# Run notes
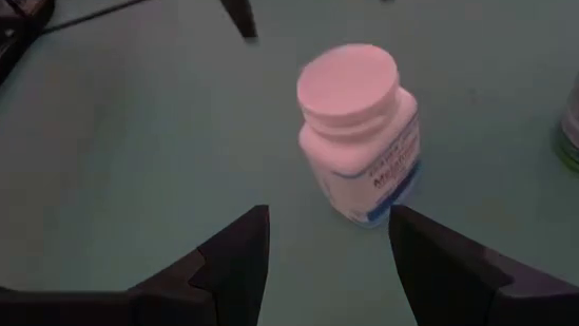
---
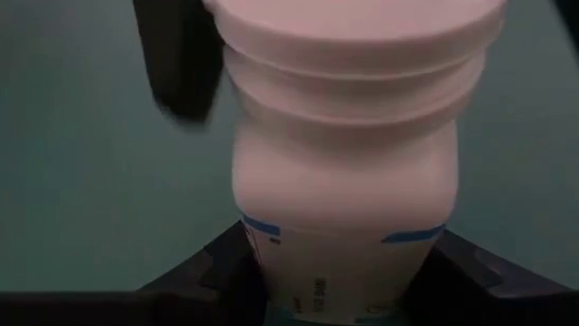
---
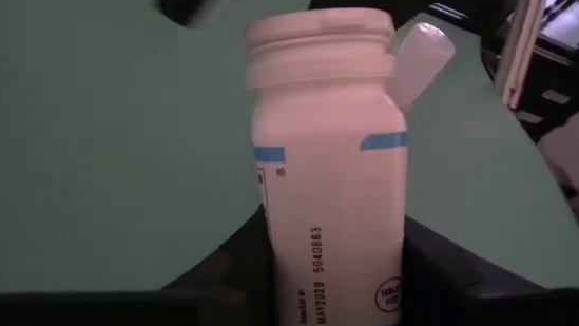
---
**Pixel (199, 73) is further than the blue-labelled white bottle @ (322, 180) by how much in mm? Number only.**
131

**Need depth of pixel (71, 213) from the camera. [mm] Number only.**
136

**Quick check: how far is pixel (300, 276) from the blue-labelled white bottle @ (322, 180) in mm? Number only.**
22

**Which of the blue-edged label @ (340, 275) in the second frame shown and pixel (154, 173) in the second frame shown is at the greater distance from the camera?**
pixel (154, 173) in the second frame shown

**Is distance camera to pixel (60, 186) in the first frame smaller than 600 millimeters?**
Yep

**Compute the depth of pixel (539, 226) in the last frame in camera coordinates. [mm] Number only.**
235

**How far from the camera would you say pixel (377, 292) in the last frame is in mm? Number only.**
75

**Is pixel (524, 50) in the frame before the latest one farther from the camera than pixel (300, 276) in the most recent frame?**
Yep

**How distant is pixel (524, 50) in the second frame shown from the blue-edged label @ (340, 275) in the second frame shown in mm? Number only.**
168

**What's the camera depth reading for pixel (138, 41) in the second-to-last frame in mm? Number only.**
220

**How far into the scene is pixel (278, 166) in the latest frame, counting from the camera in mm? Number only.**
73

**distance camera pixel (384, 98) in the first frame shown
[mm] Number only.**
121

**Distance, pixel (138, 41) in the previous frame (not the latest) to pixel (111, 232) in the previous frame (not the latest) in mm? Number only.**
143

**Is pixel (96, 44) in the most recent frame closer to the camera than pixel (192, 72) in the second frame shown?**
Nope

